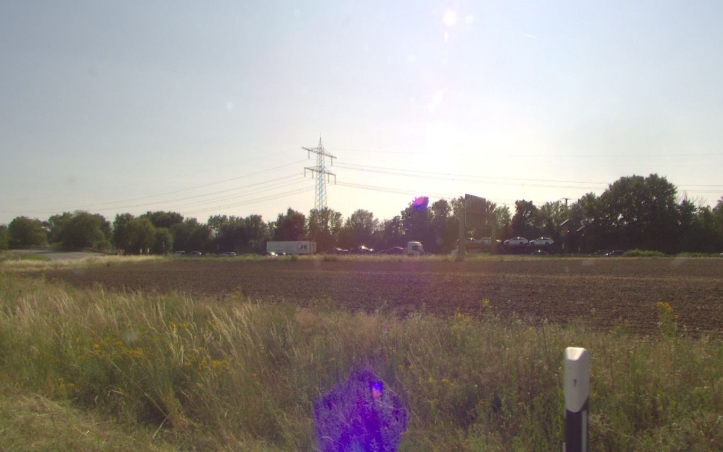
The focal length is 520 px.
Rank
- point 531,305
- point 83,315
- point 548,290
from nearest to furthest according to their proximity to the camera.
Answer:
point 83,315
point 531,305
point 548,290

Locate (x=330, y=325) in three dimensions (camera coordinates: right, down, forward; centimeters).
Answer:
(-43, 139, 754)

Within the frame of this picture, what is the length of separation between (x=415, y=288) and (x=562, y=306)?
6.15m

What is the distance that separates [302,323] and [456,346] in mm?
2735

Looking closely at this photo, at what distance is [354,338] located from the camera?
22.0ft

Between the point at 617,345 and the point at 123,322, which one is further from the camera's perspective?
the point at 123,322

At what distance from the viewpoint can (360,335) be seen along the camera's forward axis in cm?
692

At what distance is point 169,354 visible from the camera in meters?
7.02

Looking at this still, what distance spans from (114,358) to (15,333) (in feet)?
10.7

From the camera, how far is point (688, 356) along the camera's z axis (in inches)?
188

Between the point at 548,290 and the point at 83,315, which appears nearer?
the point at 83,315

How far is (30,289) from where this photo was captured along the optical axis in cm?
1315

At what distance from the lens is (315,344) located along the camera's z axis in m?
6.60

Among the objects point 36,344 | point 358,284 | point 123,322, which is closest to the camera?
point 36,344

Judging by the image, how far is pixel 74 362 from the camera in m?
7.37

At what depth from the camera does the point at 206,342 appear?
25.2 feet

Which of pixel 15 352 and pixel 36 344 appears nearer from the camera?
pixel 15 352

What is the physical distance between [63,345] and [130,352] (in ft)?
5.06

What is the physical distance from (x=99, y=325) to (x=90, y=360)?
2282 mm

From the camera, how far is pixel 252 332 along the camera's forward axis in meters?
6.86

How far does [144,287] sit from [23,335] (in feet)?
35.2

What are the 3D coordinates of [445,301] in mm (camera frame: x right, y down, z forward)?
(2071, 1770, 12620)

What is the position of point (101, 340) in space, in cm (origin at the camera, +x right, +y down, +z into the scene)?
(-397, 171, 822)
